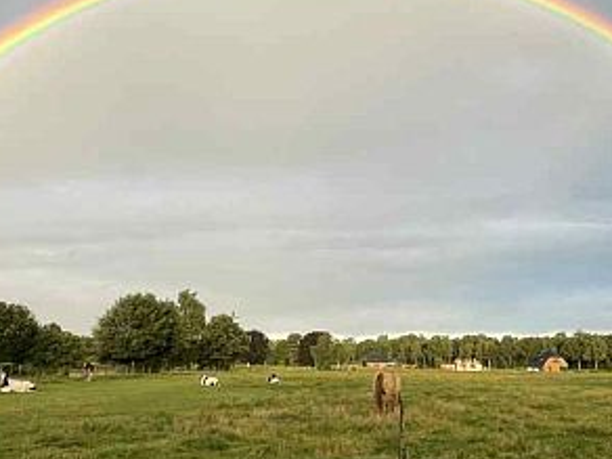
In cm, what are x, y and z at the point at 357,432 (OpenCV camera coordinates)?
(193, 751, 2683)

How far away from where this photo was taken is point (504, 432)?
89.3 ft

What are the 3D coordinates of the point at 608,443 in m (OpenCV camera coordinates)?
(10.25, 7.27, 24.33)

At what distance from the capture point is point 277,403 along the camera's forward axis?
39.1 meters

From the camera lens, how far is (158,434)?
25.8 metres

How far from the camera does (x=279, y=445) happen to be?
2360 centimetres

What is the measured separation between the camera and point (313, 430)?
2726 centimetres

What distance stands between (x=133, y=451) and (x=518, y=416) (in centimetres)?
1862

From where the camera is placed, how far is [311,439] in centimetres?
2476

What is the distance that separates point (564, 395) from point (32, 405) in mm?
36103

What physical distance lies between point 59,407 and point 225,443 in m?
17.0

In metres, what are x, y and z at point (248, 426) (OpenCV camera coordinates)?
(-2.12, 7.47, 27.69)

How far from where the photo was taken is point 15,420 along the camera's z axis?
30.7 meters

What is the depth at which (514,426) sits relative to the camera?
29231 millimetres

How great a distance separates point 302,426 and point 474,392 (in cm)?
2767

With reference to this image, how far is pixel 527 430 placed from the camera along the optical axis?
91.4 ft
